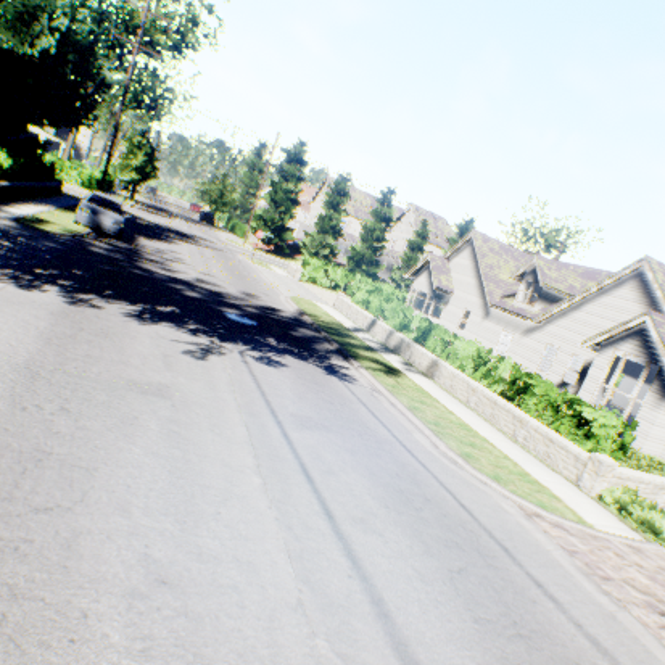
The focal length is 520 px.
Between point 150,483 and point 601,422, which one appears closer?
point 150,483

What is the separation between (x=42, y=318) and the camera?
10.4 metres

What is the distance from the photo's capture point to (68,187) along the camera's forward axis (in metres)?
47.3

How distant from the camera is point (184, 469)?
649cm

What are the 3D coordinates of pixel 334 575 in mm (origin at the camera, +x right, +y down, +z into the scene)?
(33, 2577, 5271)

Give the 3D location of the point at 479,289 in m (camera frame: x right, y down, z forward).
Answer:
(10.08, -2.84, 34.47)

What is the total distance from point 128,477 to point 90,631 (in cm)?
229

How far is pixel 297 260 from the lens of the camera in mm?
59983

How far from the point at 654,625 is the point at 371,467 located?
4.59m

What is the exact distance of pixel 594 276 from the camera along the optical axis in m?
31.0

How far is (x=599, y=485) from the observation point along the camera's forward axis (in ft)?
35.5

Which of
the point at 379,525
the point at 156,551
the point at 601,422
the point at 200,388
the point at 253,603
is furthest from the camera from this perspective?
the point at 601,422

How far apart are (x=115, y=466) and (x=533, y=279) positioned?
28305 millimetres

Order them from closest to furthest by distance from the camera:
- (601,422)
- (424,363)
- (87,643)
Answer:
(87,643), (601,422), (424,363)

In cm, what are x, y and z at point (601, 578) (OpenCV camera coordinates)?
(404, 371, 711)

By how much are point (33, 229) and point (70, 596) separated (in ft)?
61.1

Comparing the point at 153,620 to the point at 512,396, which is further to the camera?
the point at 512,396

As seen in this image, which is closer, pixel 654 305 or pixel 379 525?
pixel 379 525

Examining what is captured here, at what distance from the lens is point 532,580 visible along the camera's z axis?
6.44 meters

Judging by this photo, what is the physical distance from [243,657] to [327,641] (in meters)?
0.79

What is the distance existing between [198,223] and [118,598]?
70.1m

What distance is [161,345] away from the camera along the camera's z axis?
37.1ft

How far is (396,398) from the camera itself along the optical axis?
44.2 ft
